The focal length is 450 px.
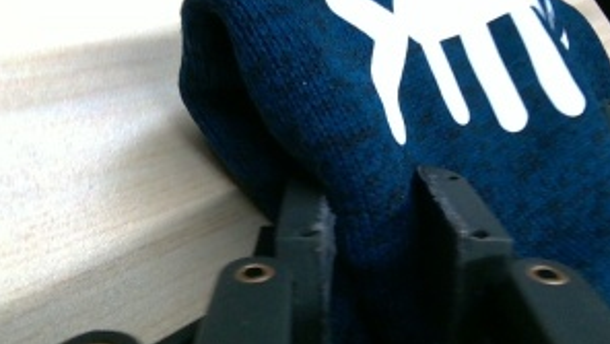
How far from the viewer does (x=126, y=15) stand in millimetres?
118

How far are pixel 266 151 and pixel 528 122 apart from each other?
0.264 ft

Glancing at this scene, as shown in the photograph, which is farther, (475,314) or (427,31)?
(427,31)

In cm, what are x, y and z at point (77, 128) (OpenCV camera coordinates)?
(-4.9, -0.9, 9.9)

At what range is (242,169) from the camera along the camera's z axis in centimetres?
9.5

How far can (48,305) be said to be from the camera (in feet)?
0.273

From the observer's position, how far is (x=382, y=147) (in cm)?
8.7

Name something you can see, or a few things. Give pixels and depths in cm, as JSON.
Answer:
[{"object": "blue knit", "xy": [475, 157], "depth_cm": 11.2}]

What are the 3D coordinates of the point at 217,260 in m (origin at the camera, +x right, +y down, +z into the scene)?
(-0.020, 0.020, 0.103)

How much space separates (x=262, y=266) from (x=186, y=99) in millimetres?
45

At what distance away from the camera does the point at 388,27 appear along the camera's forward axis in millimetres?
99

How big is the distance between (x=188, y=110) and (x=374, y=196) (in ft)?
0.148

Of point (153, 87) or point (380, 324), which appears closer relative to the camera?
point (380, 324)

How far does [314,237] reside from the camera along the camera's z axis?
3.03 inches

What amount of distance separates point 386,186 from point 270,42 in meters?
0.035

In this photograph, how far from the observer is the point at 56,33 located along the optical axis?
0.106m

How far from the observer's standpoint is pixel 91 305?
8.7 centimetres
